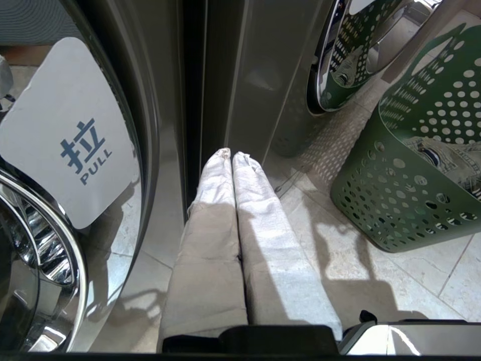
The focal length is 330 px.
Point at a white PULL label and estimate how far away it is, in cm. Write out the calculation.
Location: (63, 142)
Endpoints: (31, 178), (113, 93)
Size in pixels = sqrt((113 - 31)^2 + (178 - 93)^2) = 118 px
Actual size: about 5.3 cm
Depth = focal length * actual size / size in pixels = 330 * 5.3 / 118 = 14.8 cm
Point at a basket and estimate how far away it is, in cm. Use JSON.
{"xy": [453, 103], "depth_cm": 73.2}
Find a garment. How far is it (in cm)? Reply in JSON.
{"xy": [467, 163], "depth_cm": 65.4}
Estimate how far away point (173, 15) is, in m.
0.171
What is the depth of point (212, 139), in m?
0.348
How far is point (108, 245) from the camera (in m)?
0.226
